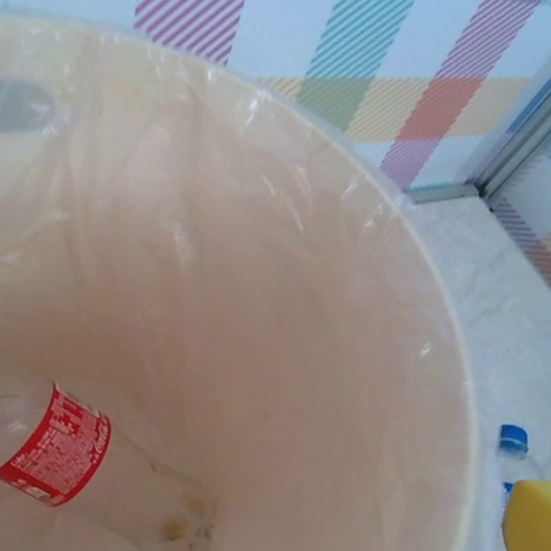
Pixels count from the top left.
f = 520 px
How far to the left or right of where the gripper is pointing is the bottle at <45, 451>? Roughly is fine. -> Left: 11 cm.
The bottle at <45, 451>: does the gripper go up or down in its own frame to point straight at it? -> Down.
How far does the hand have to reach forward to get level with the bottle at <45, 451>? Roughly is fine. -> 15 cm.
